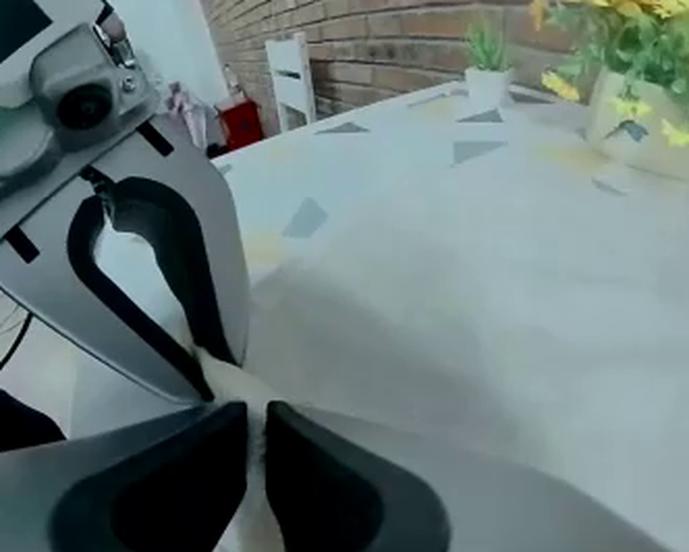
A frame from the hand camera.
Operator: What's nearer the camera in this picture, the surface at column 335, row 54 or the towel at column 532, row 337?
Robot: The towel at column 532, row 337
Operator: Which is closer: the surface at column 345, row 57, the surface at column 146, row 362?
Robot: The surface at column 146, row 362
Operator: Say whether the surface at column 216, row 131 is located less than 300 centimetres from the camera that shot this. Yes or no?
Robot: Yes
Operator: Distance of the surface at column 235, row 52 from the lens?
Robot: 151.3 centimetres
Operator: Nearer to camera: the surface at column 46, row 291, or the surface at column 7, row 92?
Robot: The surface at column 7, row 92
